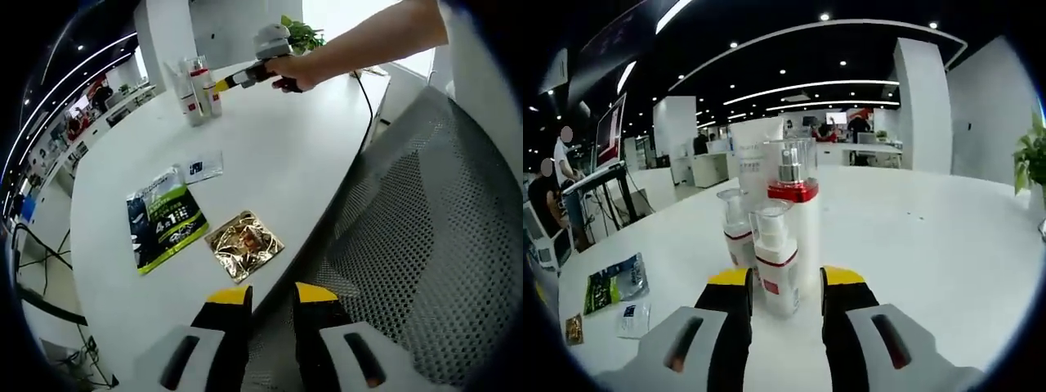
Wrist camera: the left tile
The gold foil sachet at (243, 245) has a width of 6.1 centimeters.
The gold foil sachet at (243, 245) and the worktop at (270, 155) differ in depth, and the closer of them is the gold foil sachet.
